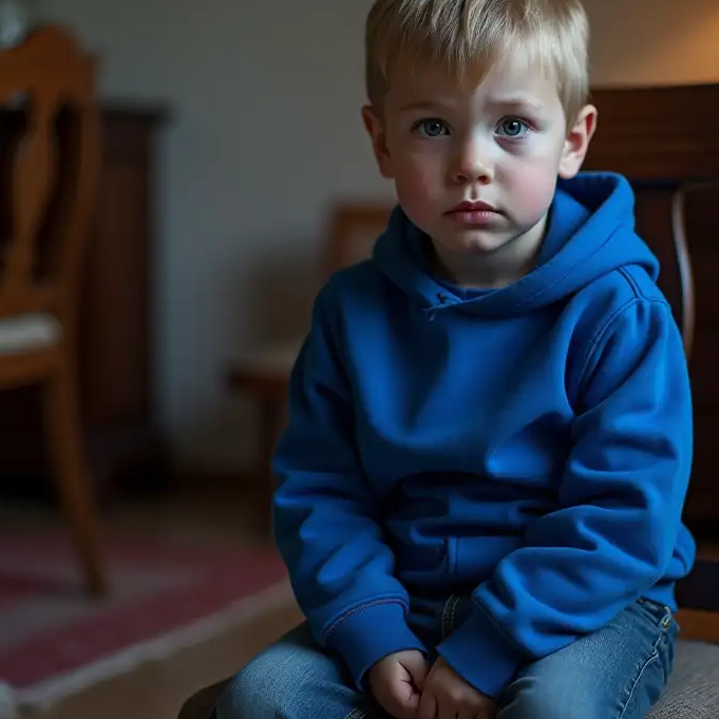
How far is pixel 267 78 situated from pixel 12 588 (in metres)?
1.61

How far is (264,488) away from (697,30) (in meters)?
1.41

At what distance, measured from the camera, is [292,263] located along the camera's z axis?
166 inches

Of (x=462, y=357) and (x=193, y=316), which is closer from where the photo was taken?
(x=462, y=357)

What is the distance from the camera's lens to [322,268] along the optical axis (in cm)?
414

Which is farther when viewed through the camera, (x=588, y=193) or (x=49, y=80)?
(x=49, y=80)

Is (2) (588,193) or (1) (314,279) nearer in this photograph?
(2) (588,193)

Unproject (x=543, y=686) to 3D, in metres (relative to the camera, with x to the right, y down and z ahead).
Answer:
(0.12, 0.22, 1.11)

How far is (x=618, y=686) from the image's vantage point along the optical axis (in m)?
1.15

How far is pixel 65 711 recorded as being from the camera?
2419mm

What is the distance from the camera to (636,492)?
1174 mm

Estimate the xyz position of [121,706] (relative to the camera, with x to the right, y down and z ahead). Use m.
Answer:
(-0.34, 0.50, 2.43)

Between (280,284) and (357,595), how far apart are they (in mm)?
3028

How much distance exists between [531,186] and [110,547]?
2.40 meters

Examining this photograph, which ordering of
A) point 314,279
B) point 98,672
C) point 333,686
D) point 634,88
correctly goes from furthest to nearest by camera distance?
point 314,279, point 98,672, point 634,88, point 333,686

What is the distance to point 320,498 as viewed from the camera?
1.30 m

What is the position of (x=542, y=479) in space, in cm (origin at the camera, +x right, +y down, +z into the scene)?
(14, 9, 124)

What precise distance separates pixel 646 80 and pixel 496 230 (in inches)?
102

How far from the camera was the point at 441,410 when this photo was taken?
1257mm

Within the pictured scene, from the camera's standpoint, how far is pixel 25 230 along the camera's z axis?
284cm

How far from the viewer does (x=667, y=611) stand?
4.15ft

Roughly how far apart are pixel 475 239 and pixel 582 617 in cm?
29

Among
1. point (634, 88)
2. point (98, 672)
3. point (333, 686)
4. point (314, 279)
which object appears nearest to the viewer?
point (333, 686)
